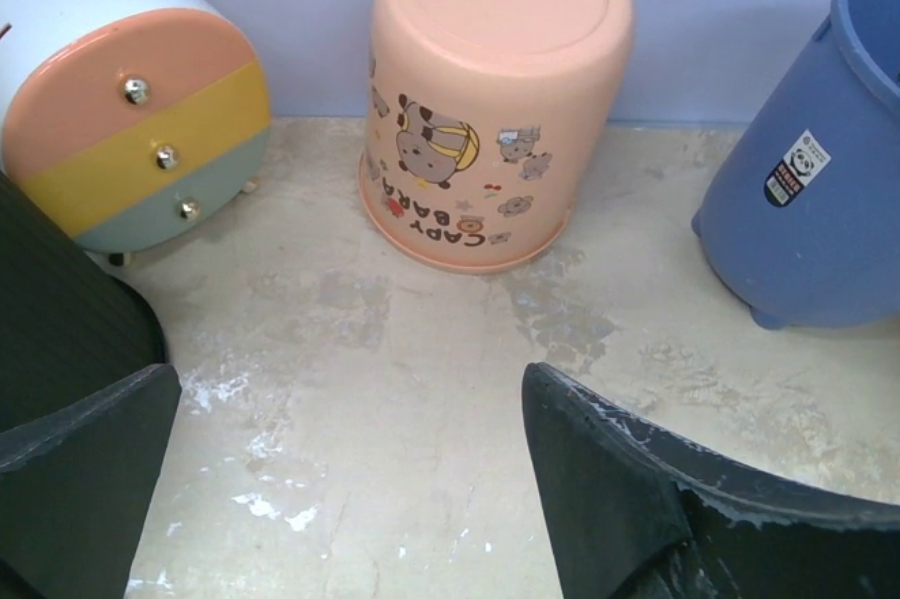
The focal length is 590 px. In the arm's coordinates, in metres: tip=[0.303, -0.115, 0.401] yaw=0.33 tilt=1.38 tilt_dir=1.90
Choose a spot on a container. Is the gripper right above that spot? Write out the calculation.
Container: pixel (503, 26)
Going straight down, the gripper lands at: (359, 548)
Gap right in the image ≈ 0.099 m
Gap up in the image ≈ 0.322 m
Image right, in the arm's axes = (cos(yaw), sin(yaw)) = (cos(0.33), sin(0.33)) = (0.946, 0.324)
Image up, in the arm's axes = (-sin(yaw), cos(yaw)) = (-0.324, 0.946)
Move = gap right * image right + gap up * image up = 0.099 * (0.946, 0.324) + 0.322 * (-0.324, 0.946) = (-0.011, 0.337) m
Target = tip + move = (0.303, -0.115) + (-0.011, 0.337) = (0.292, 0.222) m
Distance to move = sqrt((-0.011)^2 + 0.337^2) = 0.337 m
Lined up (within 0.02 m)? 0.337 >= 0.02, so no
